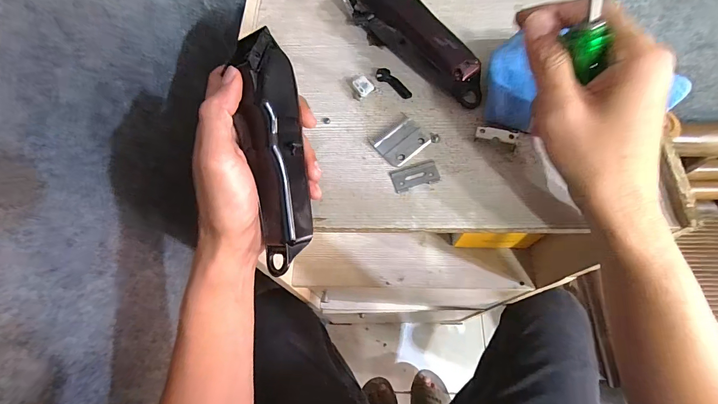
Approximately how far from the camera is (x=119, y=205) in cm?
38.3

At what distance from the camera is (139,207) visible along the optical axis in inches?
16.35

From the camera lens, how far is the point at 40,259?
298 millimetres

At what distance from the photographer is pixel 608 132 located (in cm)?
20.5

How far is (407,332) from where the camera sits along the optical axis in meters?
1.083

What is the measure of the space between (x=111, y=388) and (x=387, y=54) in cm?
45.7

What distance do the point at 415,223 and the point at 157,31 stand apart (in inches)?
16.65

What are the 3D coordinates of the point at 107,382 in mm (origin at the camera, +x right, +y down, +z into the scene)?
(-262, 188, 366)

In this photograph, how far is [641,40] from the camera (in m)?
0.198

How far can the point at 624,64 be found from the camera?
0.661 ft

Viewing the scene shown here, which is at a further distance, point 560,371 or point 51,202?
point 560,371

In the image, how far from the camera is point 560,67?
8.57 inches

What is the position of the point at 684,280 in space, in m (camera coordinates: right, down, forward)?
(0.203, 0.049, 0.219)

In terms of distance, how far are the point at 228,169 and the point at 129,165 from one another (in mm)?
251

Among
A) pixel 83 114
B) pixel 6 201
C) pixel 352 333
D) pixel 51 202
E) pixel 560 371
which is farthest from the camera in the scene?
pixel 352 333

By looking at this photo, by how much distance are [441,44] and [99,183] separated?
14.26 inches

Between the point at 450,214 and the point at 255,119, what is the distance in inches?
6.79

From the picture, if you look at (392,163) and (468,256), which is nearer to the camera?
(392,163)

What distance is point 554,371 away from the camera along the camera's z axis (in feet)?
1.704

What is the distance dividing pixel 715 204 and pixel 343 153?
0.993 meters

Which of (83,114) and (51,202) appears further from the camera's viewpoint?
(83,114)

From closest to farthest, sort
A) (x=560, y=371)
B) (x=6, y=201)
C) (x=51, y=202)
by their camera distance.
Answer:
(x=6, y=201)
(x=51, y=202)
(x=560, y=371)

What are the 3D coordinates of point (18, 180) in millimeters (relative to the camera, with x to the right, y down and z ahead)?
(-270, -17, 278)
